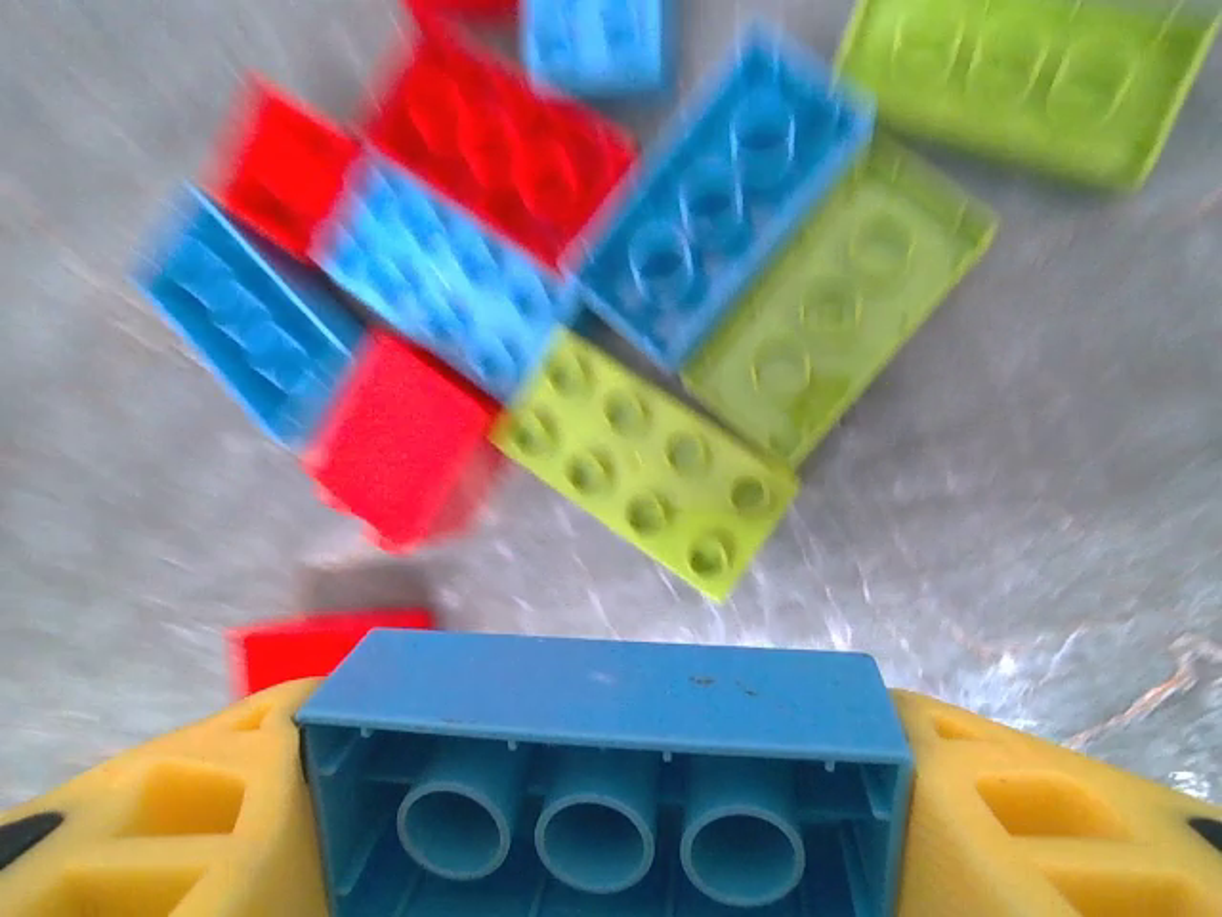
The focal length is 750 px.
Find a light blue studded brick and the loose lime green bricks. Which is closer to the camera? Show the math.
Light blue studded brick: at (602, 709), depth ≈ 7.1 cm
Loose lime green bricks: at (650, 461), depth ≈ 16.4 cm
Comparison: 7.1 < 16.4
Closer: light blue studded brick
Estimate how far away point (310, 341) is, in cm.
18.5
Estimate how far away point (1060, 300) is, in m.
0.16
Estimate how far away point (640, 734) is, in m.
0.07
